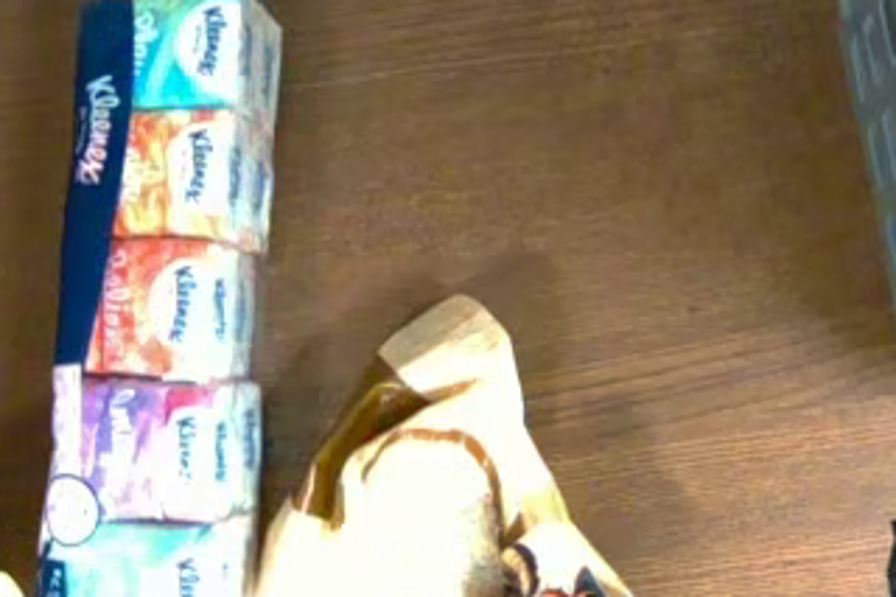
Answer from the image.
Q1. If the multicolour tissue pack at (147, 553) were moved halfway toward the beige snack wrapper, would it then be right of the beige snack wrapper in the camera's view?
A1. No.

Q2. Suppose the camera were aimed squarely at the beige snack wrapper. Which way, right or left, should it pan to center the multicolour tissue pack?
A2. Left.

